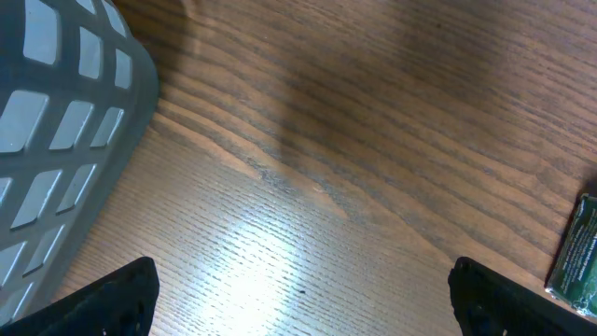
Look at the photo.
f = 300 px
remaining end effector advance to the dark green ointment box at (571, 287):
0.053 metres
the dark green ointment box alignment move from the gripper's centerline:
0.155 metres to the right, 0.064 metres down
